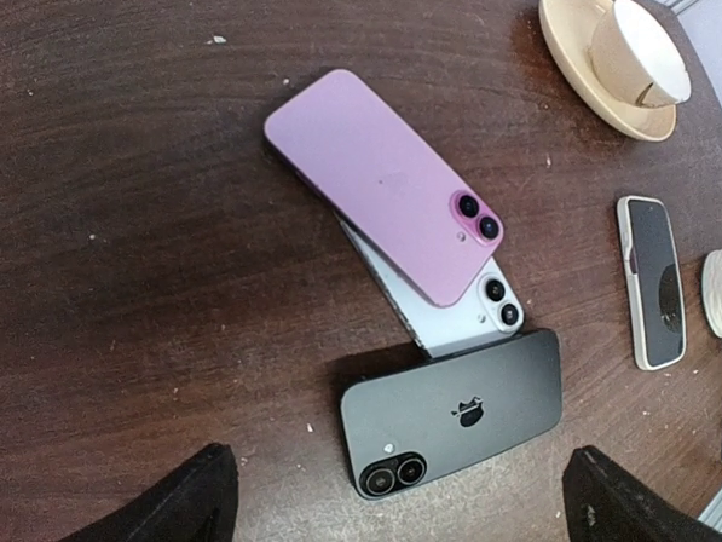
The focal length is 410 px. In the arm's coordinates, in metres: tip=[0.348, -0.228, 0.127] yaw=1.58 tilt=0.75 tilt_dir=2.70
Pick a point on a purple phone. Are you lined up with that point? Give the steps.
Purple phone: pixel (353, 149)
Going straight down, the gripper lands at: (316, 415)
Offset right in the image ~ 0.011 m
Offset up in the image ~ 0.142 m
Image right, in the arm's axes = (cos(yaw), sin(yaw)) = (cos(1.58), sin(1.58)) = (-0.009, 1.000)
Image up, in the arm's axes = (-sin(yaw), cos(yaw)) = (-1.000, -0.009)
Move = offset right * image right + offset up * image up = 0.011 * (-0.009, 1.000) + 0.142 * (-1.000, -0.009) = (-0.142, 0.010) m
Goal = tip + move = (0.348, -0.228) + (-0.142, 0.010) = (0.206, -0.218) m
Length of the move = sqrt((-0.142)**2 + 0.010**2) = 0.142 m
Lined up (within 0.02 m)? 0.142 >= 0.02, so no
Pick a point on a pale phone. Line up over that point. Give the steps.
Pale phone: pixel (651, 266)
Going straight down, the gripper lands at: (316, 415)
Offset right in the image ~ 0.276 m
Offset up in the image ~ 0.100 m
Image right, in the arm's axes = (cos(yaw), sin(yaw)) = (cos(1.58), sin(1.58)) = (-0.009, 1.000)
Image up, in the arm's axes = (-sin(yaw), cos(yaw)) = (-1.000, -0.009)
Move = offset right * image right + offset up * image up = 0.276 * (-0.009, 1.000) + 0.100 * (-1.000, -0.009) = (-0.102, 0.275) m
Goal = tip + move = (0.348, -0.228) + (-0.102, 0.275) = (0.246, 0.047) m
Length of the move = sqrt((-0.102)**2 + 0.275**2) = 0.293 m
Lined up to begin with (within 0.02 m)? 0.293 >= 0.02, so no
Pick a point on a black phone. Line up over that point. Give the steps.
Black phone: pixel (426, 421)
Going straight down, the gripper lands at: (316, 415)
Offset right in the image ~ 0.058 m
Offset up in the image ~ -0.004 m
Image right, in the arm's axes = (cos(yaw), sin(yaw)) = (cos(1.58), sin(1.58)) = (-0.009, 1.000)
Image up, in the arm's axes = (-sin(yaw), cos(yaw)) = (-1.000, -0.009)
Move = offset right * image right + offset up * image up = 0.058 * (-0.009, 1.000) + (-0.004) * (-1.000, -0.009) = (0.003, 0.058) m
Goal = tip + move = (0.348, -0.228) + (0.003, 0.058) = (0.351, -0.170) m
Length of the move = sqrt(0.003**2 + 0.058**2) = 0.058 m
Lined up to begin with (within 0.02 m)? 0.058 >= 0.02, so no
